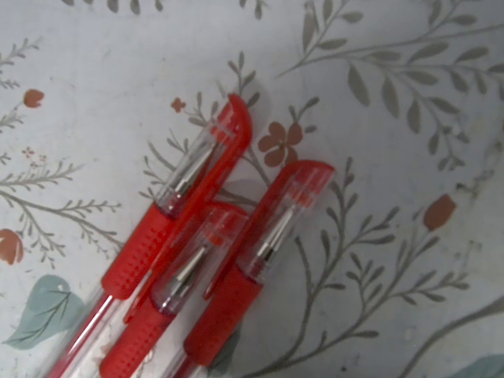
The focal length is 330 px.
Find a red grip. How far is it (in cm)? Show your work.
Pixel: (238, 291)
Edges: (192, 359), (247, 277)
Span in the image = sqrt((247 - 192)^2 + (359 - 277)^2) = 99 px
Actual span ≈ 3.0 cm
Distance = focal length * actual span / span in the image = 330 * 3.0 / 99 = 10.0 cm
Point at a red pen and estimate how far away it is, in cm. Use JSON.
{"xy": [192, 186], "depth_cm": 9.4}
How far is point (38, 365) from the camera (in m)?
0.116
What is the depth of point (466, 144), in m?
0.090
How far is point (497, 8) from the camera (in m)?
0.085
